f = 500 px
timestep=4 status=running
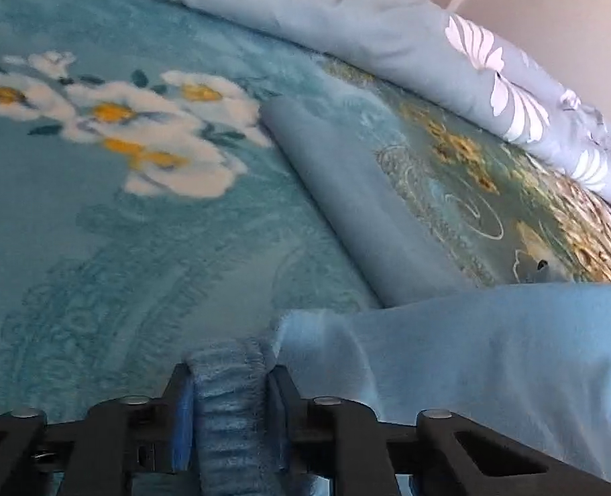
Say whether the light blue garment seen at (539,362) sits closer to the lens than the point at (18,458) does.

no

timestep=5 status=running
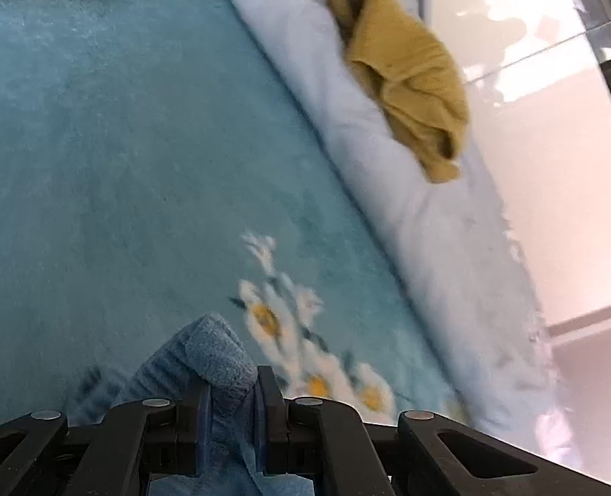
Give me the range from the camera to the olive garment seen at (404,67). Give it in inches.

18.1 inches

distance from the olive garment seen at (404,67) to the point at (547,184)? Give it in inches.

55.6 inches

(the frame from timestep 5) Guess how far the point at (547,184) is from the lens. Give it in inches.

64.6 inches

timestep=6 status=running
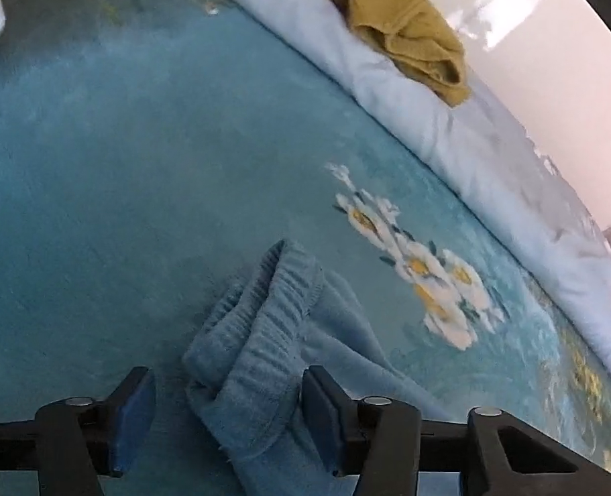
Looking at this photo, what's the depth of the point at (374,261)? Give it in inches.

14.6 inches

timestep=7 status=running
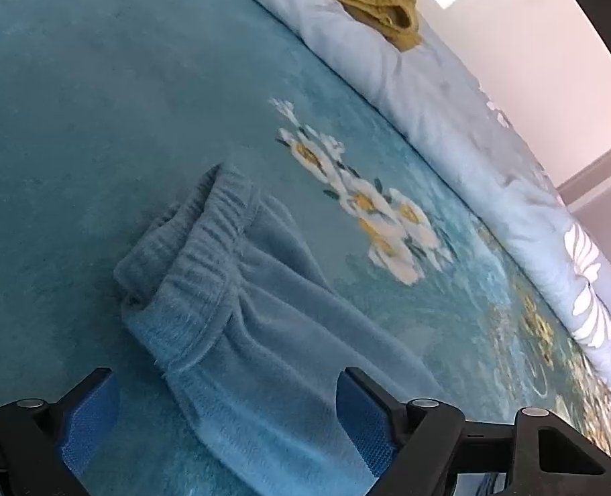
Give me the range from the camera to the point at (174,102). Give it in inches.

11.7 inches

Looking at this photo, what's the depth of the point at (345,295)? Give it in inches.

12.5 inches

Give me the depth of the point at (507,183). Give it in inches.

24.6 inches

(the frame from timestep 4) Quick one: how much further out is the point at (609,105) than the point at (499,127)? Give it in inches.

57.4 inches

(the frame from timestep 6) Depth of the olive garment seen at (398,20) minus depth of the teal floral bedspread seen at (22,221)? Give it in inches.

14.3 inches

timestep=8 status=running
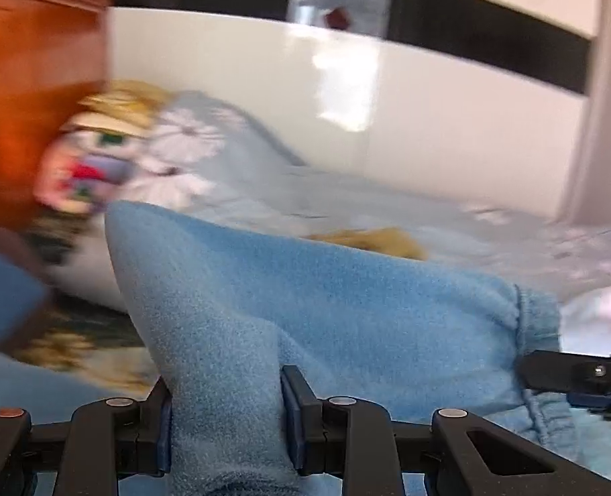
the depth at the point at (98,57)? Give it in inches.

54.6 inches

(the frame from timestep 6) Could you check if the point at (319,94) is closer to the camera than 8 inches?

no

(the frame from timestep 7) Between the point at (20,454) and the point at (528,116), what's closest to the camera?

the point at (20,454)

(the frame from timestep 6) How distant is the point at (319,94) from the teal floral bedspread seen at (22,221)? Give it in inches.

14.9 inches

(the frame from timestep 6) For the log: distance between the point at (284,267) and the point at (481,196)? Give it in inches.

17.2 inches

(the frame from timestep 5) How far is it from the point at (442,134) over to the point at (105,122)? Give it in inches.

15.3 inches

